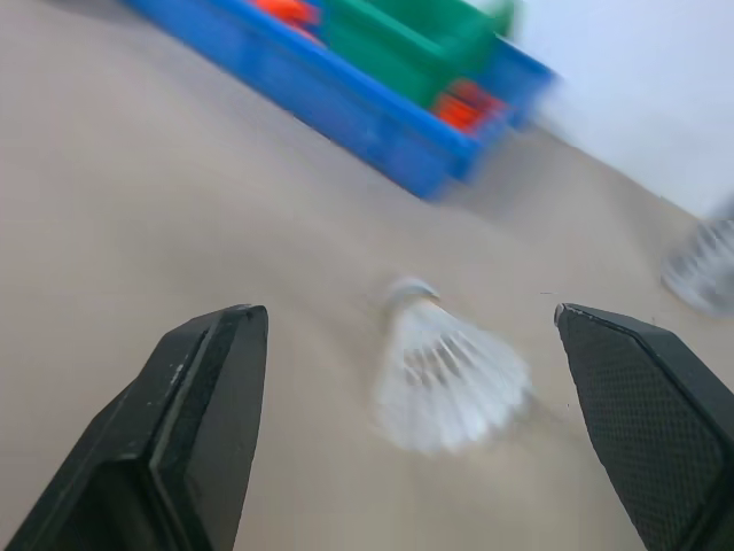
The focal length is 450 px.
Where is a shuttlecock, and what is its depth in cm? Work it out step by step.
Position in the image: (452, 385)
Opposite edges: (387, 347), (500, 430)
Span in pixels = √((500 - 387)² + (430 - 347)²) = 140 px
Actual span ≈ 6.7 cm
Depth = focal length · actual span / span in pixels = 450 · 6.7 / 140 = 21.5 cm
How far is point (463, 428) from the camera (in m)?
0.209
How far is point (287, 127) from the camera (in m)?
0.342
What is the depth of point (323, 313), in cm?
22.7
